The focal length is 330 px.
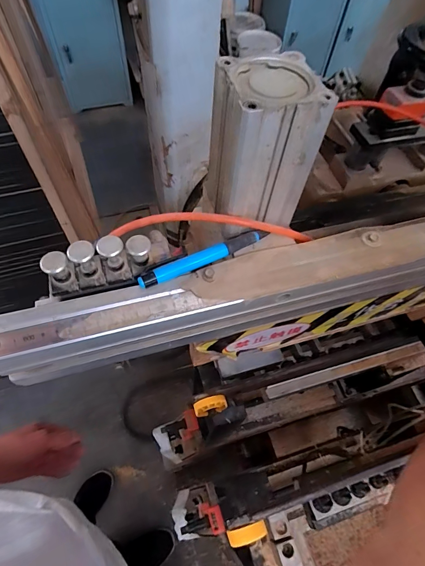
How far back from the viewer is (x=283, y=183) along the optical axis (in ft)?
0.829

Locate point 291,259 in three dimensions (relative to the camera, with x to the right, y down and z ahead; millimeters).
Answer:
(69, -21, 288)

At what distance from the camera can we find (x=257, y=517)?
39.9cm

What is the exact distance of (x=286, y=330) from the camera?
0.381m

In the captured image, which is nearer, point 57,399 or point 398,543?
point 398,543

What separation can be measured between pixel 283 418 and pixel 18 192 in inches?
32.76

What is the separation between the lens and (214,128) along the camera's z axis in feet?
0.849

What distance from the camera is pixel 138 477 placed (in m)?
1.291

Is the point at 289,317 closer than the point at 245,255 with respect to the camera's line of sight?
No

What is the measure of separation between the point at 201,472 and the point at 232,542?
98.6 centimetres

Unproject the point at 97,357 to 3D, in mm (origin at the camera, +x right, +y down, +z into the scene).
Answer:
(-103, 67, 295)

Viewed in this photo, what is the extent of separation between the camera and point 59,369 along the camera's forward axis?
291mm

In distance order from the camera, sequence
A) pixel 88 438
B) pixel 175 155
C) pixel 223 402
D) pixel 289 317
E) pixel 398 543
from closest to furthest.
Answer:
1. pixel 398 543
2. pixel 289 317
3. pixel 223 402
4. pixel 175 155
5. pixel 88 438

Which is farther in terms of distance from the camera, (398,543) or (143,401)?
(143,401)

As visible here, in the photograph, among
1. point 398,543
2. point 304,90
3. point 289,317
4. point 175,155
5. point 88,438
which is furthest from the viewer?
point 88,438

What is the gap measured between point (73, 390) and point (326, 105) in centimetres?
151.9

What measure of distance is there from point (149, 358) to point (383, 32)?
1432 millimetres

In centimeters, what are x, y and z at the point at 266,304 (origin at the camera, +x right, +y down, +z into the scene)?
(5.0, 2.0, 30.3)

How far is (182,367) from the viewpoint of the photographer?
1.489 metres

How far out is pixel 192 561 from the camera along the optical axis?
114.0cm

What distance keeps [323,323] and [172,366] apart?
1180mm

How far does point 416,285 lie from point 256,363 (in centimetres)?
23.7

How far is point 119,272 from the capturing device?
26.6 centimetres
